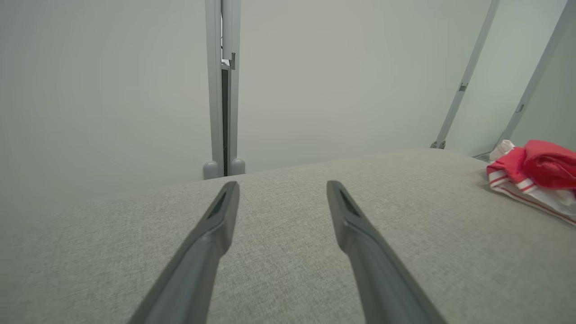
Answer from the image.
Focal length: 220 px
Input: how far away is the metal post at column 215, row 91 from the camera in this shot
A rough figure will do.
Output: Roughly 21 inches
Input: Find the depth of the spot at pixel column 72, row 181. A rough figure will do.
Output: Roughly 18 inches
Input: Which one is deeper in the image, the spot at pixel column 66, row 247 or the spot at pixel column 56, row 305?
Output: The spot at pixel column 66, row 247
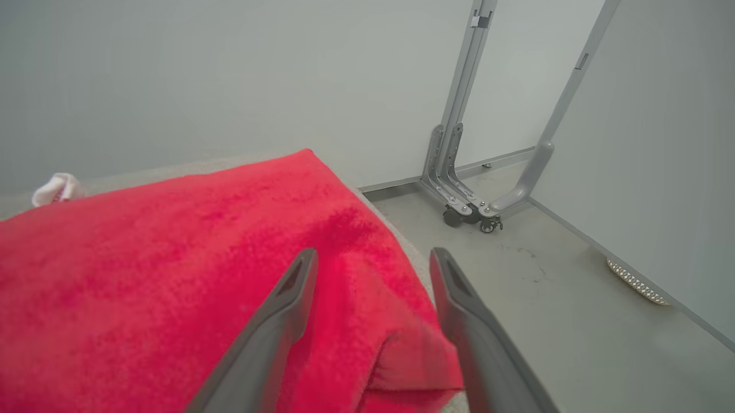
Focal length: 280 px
Input: how far away is the spot at pixel column 573, row 77 from the camera in this shot
A rough figure will do.
Output: Roughly 25 inches
Input: Find the depth of the spot at pixel column 425, row 89. A rough figure will do.
Output: Roughly 28 inches
Input: Which one is deeper in the image, the spot at pixel column 220, row 42 or the spot at pixel column 259, row 368?
Output: The spot at pixel column 220, row 42
